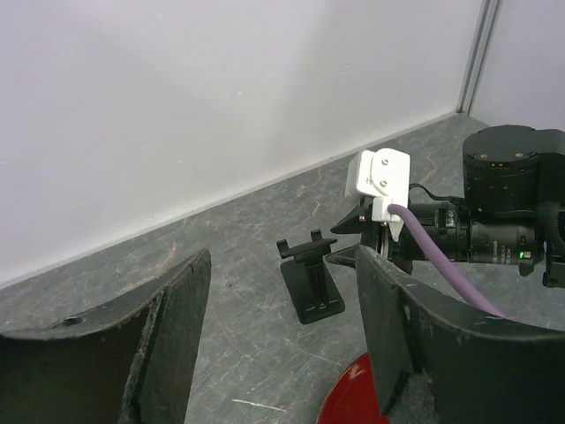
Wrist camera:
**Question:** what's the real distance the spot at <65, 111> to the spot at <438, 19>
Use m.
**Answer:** Close to 0.731 meters.

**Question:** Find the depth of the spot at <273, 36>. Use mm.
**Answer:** That's 595 millimeters.

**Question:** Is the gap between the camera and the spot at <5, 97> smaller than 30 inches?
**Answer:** yep

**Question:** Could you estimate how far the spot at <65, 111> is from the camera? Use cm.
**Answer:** About 52.1 centimeters.

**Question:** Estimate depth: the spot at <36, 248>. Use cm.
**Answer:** Approximately 62.3 centimeters.

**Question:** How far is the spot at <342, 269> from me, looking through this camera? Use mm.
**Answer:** About 556 millimeters.

